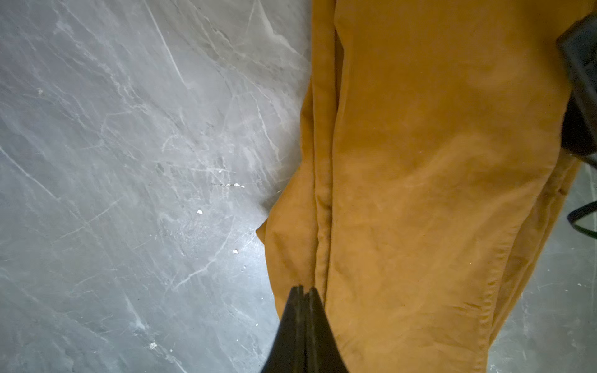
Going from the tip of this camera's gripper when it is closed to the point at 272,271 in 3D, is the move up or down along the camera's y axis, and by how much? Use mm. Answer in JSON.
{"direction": "down", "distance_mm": 30}

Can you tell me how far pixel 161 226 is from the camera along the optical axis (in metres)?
0.193

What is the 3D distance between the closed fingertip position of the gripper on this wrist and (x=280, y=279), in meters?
0.113

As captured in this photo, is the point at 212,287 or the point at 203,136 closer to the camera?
the point at 203,136

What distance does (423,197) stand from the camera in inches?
6.95

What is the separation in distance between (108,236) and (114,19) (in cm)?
16.6

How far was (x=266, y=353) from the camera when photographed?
248 millimetres

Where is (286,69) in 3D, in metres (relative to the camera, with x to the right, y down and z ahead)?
(-0.010, -0.084, 0.166)

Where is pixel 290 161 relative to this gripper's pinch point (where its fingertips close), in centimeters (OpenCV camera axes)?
(-0.9, -6.7, 9.2)

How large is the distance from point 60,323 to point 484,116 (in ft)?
1.411

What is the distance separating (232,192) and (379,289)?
162mm

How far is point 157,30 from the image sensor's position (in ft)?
0.498

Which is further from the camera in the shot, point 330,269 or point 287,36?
point 330,269

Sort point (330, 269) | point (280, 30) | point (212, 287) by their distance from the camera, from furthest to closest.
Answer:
1. point (212, 287)
2. point (330, 269)
3. point (280, 30)

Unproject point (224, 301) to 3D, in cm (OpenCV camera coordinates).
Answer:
(-8.0, 12.1, 22.3)

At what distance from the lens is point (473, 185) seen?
175 mm

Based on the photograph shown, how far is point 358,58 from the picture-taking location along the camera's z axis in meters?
0.160

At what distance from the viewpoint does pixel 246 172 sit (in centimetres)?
18.7

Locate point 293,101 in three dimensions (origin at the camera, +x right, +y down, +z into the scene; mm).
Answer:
(-5, -62, 174)

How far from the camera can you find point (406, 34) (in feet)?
0.502

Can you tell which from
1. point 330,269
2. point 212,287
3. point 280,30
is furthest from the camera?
point 212,287

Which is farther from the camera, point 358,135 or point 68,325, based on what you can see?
point 68,325

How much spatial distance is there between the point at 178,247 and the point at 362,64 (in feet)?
0.733

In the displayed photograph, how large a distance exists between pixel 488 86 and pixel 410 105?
5.9 cm

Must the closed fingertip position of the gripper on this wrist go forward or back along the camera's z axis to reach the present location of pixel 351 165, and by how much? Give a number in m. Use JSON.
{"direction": "forward", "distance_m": 0.079}

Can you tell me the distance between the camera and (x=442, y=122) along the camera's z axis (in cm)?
16.3

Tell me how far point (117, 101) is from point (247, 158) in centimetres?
10.6
